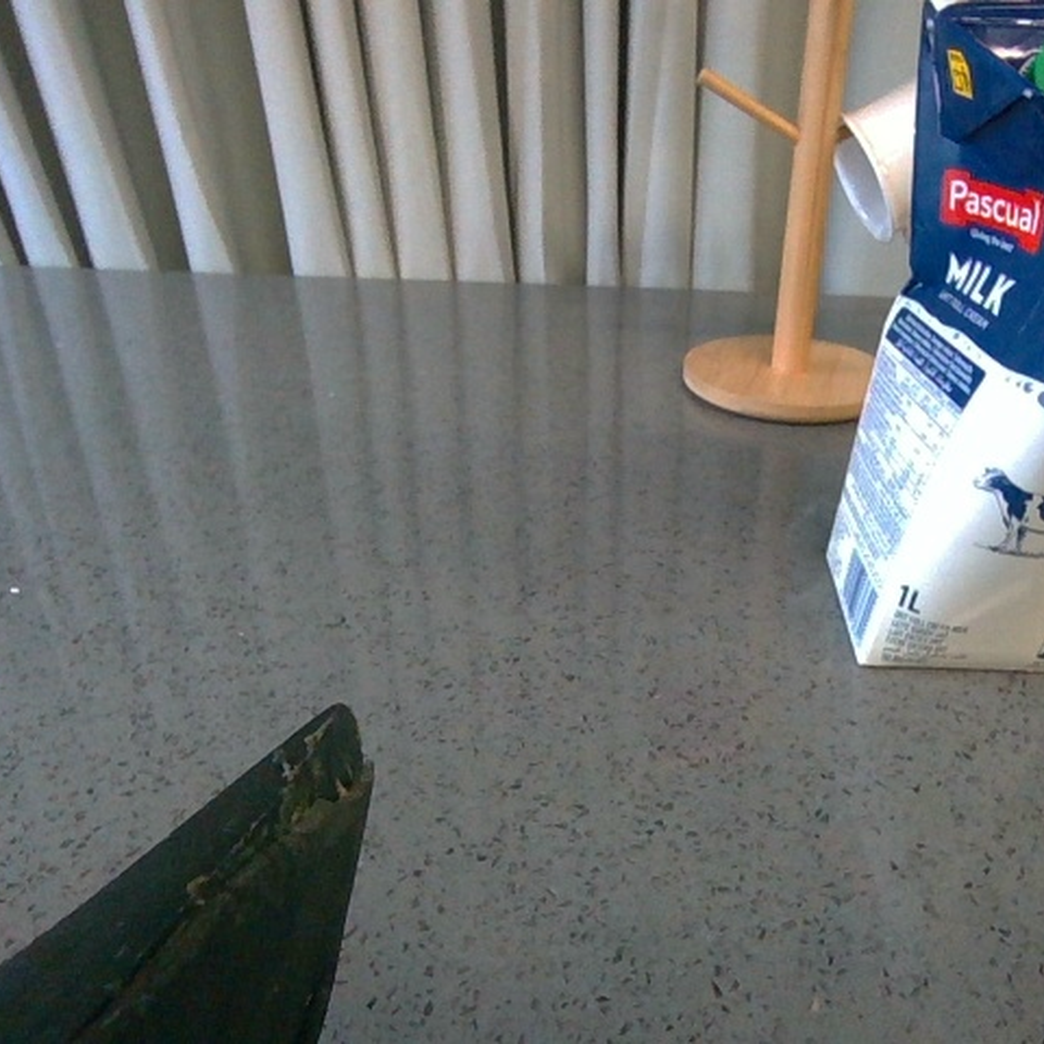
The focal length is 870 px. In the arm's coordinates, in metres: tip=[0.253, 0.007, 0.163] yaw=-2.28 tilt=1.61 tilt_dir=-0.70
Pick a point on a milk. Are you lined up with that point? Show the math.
Milk: pixel (1003, 370)
Going straight down, the gripper lands: below the image
Error right in the image: about 0.093 m
Error up in the image: about 0.152 m
Image right, in the arm's axes = (cos(yaw), sin(yaw)) = (cos(-2.28), sin(-2.28)) = (-0.651, -0.759)
Image up, in the arm's axes = (-sin(yaw), cos(yaw)) = (0.759, -0.651)
Move = error right * image right + error up * image up = 0.093 * (-0.651, -0.759) + 0.152 * (0.759, -0.651) = (0.055, -0.170) m
Target = tip + move = (0.253, 0.007) + (0.055, -0.170) = (0.308, -0.163) m
Distance to move = sqrt(0.055^2 + (-0.170)^2) = 0.179 m
Lined up (within 0.02 m)? 0.179 >= 0.02, so no
